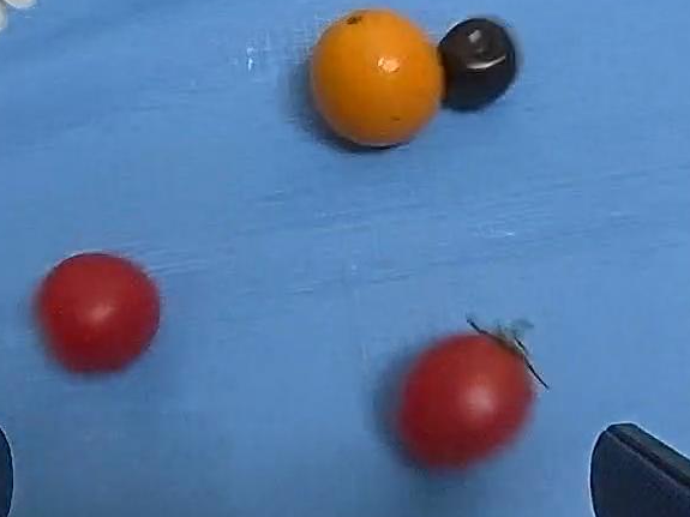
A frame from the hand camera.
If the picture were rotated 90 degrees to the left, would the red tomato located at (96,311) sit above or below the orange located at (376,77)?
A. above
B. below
B.
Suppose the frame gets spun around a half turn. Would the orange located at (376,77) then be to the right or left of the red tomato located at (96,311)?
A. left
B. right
A.
